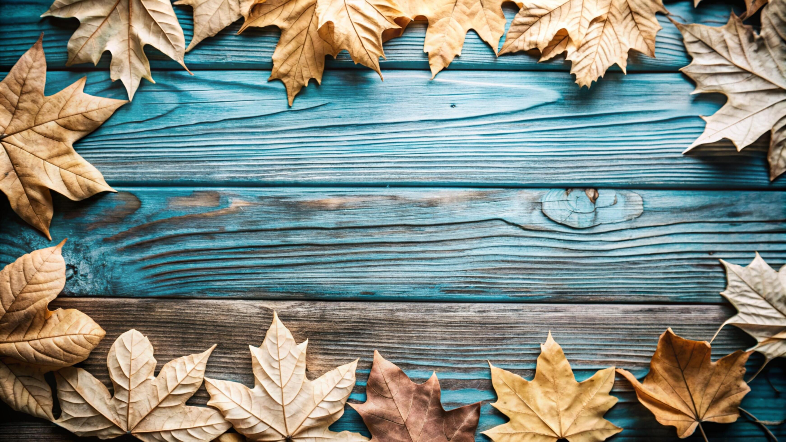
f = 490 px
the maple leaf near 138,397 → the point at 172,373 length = 3.0 centimetres
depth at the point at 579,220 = 41.4 centimetres
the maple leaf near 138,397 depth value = 38.2 centimetres
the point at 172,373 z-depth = 38.7 centimetres
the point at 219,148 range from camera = 41.3 centimetres
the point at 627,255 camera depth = 41.3 centimetres
